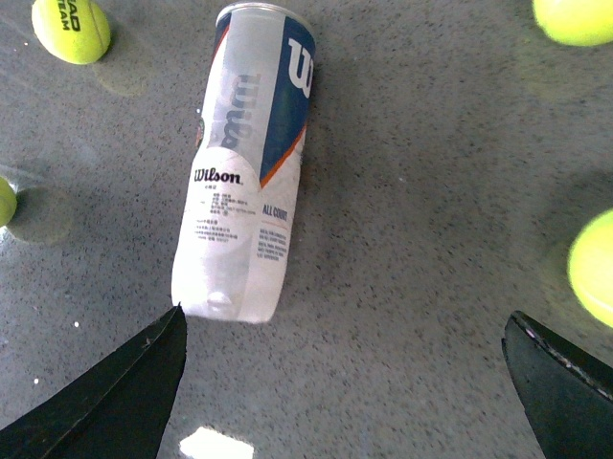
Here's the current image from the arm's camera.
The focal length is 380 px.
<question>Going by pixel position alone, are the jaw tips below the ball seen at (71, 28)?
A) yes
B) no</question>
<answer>A</answer>
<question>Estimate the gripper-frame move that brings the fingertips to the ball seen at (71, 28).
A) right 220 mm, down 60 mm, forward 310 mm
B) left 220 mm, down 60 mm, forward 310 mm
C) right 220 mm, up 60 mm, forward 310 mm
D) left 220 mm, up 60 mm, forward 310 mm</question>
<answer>D</answer>
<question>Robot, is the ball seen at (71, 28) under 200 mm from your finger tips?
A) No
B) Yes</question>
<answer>A</answer>
